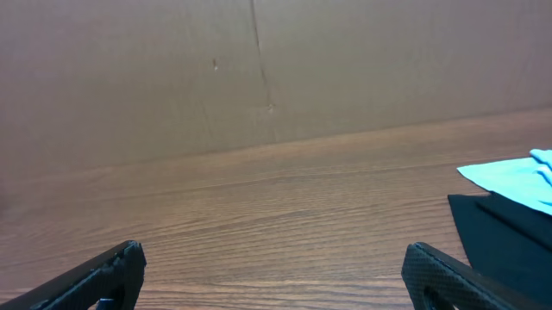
### Where does the black garment at (x=504, y=231) sit, left or right, with respect to the gripper?
right

### What forward advance puts the fingertips level with the black garment at (x=504, y=231) in m? Leave out the unit.
0.168

